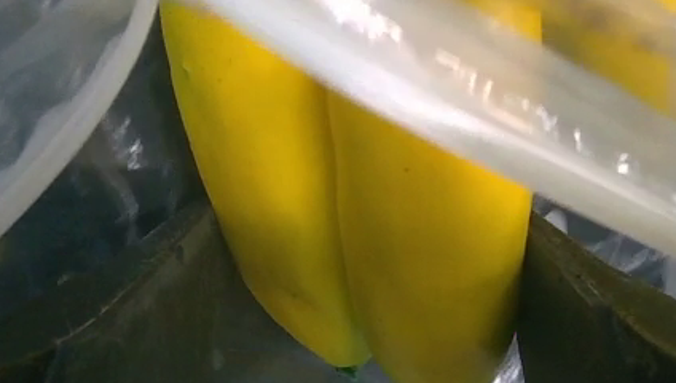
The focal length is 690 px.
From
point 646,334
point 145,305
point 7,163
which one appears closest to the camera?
point 646,334

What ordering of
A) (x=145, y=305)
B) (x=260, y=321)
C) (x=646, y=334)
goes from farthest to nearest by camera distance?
(x=260, y=321) → (x=145, y=305) → (x=646, y=334)

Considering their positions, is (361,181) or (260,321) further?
(260,321)

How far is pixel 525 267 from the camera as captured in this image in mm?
130

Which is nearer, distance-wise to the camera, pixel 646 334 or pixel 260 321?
pixel 646 334

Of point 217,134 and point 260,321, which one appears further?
point 260,321

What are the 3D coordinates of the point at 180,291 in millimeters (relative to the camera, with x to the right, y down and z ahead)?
(-26, 16, 117)

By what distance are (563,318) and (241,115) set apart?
0.059 metres

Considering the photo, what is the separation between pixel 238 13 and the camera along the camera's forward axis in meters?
0.094

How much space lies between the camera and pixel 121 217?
0.147 meters

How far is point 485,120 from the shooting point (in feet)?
0.318

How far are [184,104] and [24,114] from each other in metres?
0.038

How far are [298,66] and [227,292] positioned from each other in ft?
0.240

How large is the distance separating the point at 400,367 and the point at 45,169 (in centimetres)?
7.8

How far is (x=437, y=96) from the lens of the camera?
95mm

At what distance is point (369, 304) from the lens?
122 millimetres

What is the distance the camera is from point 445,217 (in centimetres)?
10.6

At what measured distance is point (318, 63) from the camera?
9.5cm

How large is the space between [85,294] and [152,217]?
5.3cm

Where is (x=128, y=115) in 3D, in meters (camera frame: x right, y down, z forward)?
(-0.043, -0.016, 0.143)

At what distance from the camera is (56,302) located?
9.5 centimetres

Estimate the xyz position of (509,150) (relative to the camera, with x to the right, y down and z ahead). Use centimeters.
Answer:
(2.5, -0.6, 9.9)
